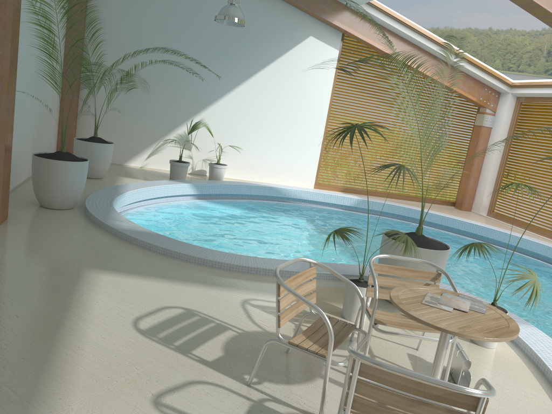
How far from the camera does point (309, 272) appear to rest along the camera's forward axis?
314cm

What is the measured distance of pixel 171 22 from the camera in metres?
9.92

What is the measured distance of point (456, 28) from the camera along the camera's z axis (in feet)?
55.0

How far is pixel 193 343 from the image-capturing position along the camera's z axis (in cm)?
328

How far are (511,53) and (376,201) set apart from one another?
9.20 m

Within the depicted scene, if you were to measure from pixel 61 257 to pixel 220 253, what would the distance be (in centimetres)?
156

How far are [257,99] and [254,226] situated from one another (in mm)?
3843

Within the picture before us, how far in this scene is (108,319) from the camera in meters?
3.42

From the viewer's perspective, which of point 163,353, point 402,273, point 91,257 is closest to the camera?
point 163,353

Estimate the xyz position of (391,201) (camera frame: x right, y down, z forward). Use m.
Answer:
(2.84, -0.13, 11.78)

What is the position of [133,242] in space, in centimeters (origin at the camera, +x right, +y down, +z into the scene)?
(-155, 39, 518)

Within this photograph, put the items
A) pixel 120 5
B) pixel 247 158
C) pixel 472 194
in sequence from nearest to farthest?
1. pixel 120 5
2. pixel 247 158
3. pixel 472 194

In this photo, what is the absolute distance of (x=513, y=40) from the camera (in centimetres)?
1604

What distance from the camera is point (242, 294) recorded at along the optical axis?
14.1ft

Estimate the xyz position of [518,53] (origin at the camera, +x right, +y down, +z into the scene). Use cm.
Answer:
(812, -514, 1601)

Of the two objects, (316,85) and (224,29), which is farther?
(316,85)

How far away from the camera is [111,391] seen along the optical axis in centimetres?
262

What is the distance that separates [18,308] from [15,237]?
164 centimetres

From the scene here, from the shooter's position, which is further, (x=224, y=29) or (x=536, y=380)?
(x=224, y=29)

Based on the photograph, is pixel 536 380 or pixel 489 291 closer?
pixel 536 380

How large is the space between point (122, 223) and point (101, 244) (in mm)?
644

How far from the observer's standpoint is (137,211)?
765cm

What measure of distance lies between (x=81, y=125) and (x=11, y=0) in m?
5.52
